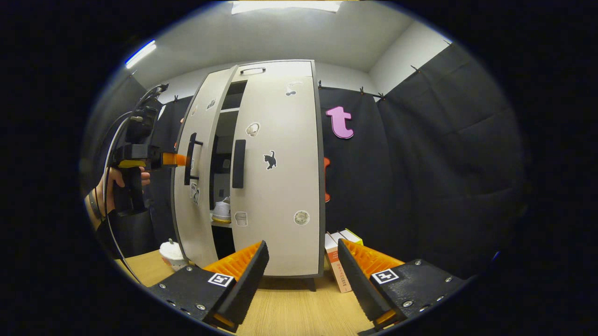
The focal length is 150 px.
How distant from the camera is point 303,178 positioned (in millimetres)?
446

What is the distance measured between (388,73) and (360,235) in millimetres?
2092

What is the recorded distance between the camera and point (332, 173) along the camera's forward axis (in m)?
0.91

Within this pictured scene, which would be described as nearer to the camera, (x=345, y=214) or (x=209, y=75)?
(x=209, y=75)

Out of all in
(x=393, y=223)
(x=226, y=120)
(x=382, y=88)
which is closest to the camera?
(x=226, y=120)

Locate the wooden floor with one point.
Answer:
(289, 313)

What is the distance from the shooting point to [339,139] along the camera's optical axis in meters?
0.95

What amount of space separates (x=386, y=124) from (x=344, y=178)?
63.8 centimetres

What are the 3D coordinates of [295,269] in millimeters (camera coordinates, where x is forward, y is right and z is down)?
(401, -16, 370)

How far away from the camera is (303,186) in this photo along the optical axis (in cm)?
44.3

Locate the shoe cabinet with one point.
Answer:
(261,70)

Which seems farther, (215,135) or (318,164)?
(215,135)

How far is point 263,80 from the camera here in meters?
0.50

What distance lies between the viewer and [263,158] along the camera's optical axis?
445 millimetres

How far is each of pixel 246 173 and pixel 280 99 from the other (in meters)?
0.32

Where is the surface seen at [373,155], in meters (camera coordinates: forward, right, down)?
(0.942, 0.511, -0.126)

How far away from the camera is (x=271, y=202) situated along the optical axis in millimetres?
429

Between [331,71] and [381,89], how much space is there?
74.0cm

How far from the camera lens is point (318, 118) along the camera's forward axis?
1.560 feet
